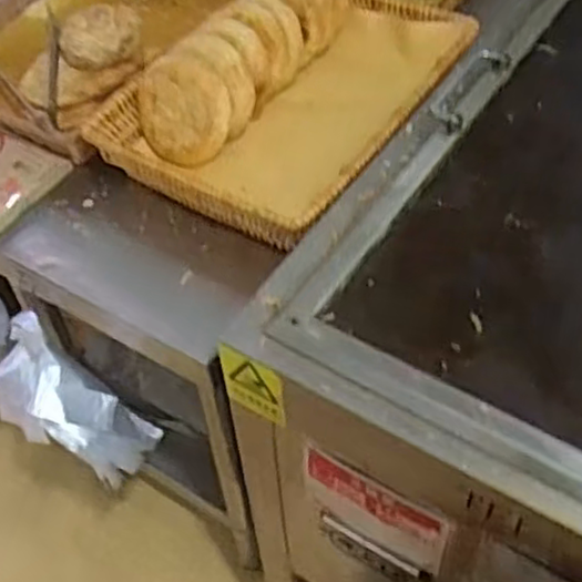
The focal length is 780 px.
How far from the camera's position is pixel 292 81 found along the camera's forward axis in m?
0.903

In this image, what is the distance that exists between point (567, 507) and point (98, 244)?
51.8 cm

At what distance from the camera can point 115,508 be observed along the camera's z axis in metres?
1.419

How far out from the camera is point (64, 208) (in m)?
0.839

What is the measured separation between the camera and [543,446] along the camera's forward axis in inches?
22.02

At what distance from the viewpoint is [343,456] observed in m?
0.650

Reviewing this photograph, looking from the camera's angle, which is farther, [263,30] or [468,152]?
[263,30]

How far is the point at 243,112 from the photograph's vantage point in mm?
834

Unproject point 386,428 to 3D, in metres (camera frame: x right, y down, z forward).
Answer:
(0.071, 0.103, 0.589)

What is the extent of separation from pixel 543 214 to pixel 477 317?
0.458 ft

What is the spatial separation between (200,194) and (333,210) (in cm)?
13.8

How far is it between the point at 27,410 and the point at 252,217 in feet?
1.191

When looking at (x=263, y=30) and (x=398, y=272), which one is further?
(x=263, y=30)

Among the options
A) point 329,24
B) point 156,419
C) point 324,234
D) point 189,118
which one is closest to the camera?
point 324,234

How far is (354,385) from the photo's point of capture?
1.951ft

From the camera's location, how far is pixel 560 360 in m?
0.620

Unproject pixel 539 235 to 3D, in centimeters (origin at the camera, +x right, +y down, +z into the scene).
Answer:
(21.9, -4.9, 69.6)

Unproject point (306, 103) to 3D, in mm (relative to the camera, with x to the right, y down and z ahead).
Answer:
(18, -217, 905)

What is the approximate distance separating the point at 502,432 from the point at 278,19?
1.732 feet

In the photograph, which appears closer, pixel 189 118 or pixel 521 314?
pixel 521 314

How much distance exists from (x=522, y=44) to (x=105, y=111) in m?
0.463

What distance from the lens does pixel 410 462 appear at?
1.974ft

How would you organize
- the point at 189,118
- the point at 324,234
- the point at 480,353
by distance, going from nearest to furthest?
the point at 480,353
the point at 324,234
the point at 189,118
